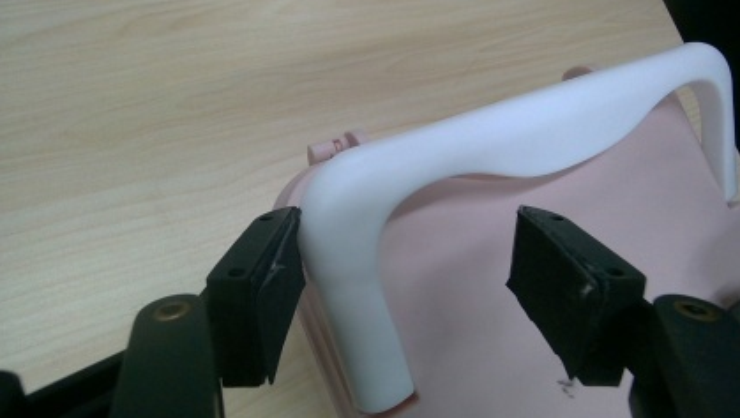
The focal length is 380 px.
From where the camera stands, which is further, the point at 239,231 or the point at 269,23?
the point at 269,23

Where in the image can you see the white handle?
(527, 131)

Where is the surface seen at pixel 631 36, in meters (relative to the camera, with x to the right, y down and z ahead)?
(0.293, -0.194, 0.426)

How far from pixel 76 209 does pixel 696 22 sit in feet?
2.198

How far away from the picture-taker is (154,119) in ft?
0.855

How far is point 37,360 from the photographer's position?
21.5 cm

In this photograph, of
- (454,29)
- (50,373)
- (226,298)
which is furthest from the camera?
(454,29)

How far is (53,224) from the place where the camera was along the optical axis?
0.230 m

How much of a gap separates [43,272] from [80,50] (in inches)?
5.83

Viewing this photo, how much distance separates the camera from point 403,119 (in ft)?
1.041

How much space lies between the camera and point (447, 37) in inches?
13.68

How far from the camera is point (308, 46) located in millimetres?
306

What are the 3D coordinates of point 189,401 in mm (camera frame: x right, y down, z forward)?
(-22, 24, 47)

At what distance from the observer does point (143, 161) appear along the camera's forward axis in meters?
0.253

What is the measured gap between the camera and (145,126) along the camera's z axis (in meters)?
0.258

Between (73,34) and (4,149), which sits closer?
(4,149)

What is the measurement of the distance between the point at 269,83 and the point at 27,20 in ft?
0.513

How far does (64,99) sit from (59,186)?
0.058 meters
